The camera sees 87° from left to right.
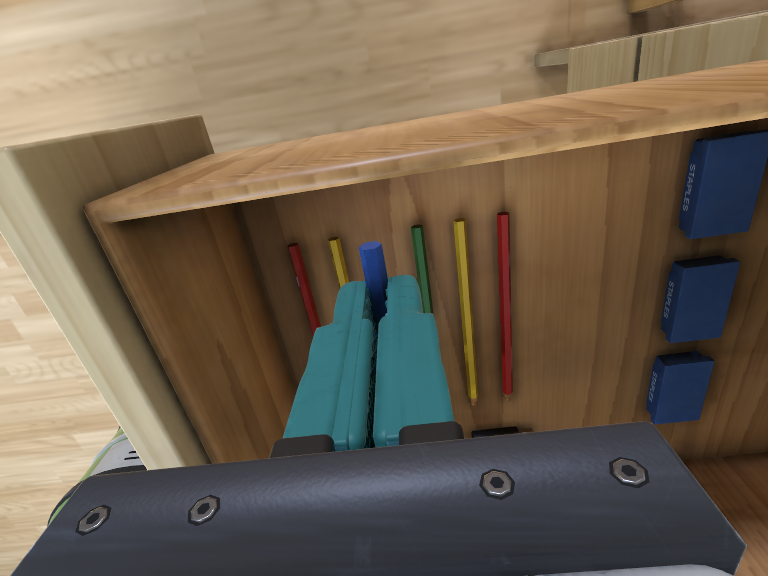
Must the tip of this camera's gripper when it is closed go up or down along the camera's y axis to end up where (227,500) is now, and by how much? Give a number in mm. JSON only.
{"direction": "down", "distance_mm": 24}

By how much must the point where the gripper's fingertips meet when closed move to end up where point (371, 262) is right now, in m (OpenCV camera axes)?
(-0.004, -0.017, -0.017)

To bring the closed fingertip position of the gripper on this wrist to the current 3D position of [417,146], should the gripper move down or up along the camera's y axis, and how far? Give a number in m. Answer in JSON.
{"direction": "up", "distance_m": 0.060}

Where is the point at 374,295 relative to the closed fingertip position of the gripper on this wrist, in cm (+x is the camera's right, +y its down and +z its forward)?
(-0.3, -0.6, -1.1)

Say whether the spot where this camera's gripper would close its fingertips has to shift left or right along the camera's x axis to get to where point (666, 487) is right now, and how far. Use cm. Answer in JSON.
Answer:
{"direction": "right", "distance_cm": 3.7}

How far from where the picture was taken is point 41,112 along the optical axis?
0.770 meters

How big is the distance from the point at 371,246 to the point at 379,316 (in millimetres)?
26

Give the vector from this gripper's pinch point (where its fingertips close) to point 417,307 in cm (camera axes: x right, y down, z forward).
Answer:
(1.1, -0.3, -2.8)

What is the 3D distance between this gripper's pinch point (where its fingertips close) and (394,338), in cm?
4.3

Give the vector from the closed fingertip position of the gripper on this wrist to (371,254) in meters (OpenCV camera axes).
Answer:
(-0.004, -0.020, -0.018)

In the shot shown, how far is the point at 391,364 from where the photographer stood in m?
0.101

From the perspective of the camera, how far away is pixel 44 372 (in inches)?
41.65

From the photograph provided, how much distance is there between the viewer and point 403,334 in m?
0.110

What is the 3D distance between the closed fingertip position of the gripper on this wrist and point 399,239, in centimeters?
12.7

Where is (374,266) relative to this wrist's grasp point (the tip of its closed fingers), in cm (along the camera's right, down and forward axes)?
(-0.3, -1.6, -1.6)

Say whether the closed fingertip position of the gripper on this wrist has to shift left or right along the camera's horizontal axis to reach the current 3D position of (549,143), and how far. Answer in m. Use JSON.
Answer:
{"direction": "right", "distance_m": 0.056}

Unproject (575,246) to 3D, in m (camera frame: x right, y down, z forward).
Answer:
(0.130, -0.028, 0.273)

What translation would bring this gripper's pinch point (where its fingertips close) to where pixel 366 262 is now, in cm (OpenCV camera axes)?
(-0.6, -1.7, -1.7)
